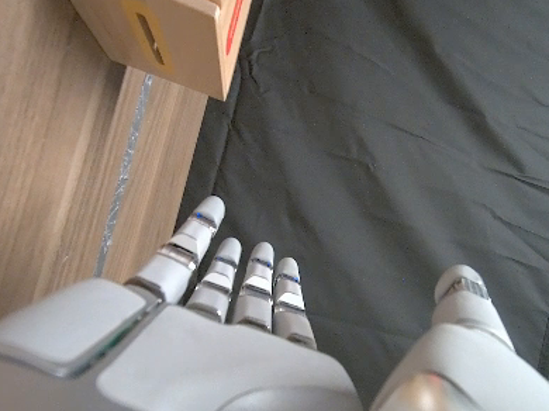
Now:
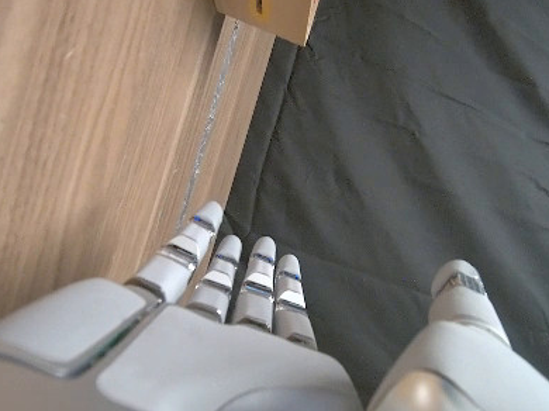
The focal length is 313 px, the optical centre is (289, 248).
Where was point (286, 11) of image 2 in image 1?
[192, 63]
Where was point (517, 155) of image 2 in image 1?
[471, 184]
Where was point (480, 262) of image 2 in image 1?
hidden
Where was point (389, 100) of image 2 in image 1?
[340, 133]
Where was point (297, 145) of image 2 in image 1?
[245, 184]
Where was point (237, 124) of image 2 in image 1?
[170, 169]
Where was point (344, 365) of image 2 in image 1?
out of view
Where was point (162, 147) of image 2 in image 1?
[32, 238]
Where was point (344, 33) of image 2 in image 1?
[289, 64]
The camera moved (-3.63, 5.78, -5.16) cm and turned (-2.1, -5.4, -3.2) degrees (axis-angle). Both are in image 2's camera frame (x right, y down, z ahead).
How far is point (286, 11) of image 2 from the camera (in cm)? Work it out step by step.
In image 1: (192, 63)
Lens distortion: small, but non-square pixels can throw off triangulation
Estimated depth ≈ 26.3 cm
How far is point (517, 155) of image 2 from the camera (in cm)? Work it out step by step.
In image 1: (471, 184)
Lens distortion: small, but non-square pixels can throw off triangulation
Estimated depth ≈ 66.1 cm
